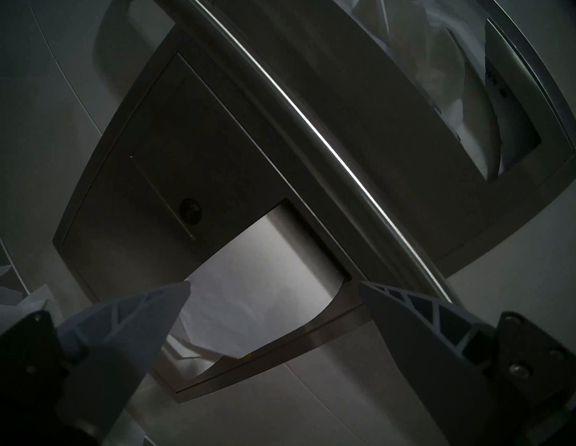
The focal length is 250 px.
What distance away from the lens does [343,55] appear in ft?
0.77

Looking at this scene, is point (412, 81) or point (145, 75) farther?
point (145, 75)

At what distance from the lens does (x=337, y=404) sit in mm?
362

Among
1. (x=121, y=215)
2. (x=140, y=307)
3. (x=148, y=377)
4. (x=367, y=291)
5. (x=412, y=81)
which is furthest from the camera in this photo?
(x=148, y=377)

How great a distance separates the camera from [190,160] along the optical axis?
308mm

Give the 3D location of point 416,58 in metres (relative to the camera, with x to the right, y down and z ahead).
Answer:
(0.129, -0.163, 0.222)

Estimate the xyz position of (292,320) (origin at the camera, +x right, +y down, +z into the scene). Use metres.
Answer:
(0.005, 0.106, 0.268)

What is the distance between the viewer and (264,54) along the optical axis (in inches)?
9.94

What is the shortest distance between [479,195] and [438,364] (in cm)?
23.9

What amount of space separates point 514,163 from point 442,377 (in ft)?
0.88

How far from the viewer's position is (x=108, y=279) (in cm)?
41.6

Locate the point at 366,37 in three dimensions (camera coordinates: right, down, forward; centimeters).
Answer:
(8.0, -18.4, 22.4)

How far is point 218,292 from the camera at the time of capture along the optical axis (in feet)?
0.92

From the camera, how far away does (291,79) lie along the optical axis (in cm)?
25.4

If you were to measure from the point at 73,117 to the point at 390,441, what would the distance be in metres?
0.77

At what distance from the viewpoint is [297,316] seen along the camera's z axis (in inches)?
10.52

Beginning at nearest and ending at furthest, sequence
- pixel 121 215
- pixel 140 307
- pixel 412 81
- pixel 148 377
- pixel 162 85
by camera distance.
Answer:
pixel 140 307, pixel 412 81, pixel 162 85, pixel 121 215, pixel 148 377

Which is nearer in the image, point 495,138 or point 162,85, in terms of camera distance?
point 495,138

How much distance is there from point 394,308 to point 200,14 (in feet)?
0.91

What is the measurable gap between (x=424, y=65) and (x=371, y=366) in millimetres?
371

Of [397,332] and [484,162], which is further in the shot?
[484,162]

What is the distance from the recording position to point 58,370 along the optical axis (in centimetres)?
4.3

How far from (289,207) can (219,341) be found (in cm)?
18.5
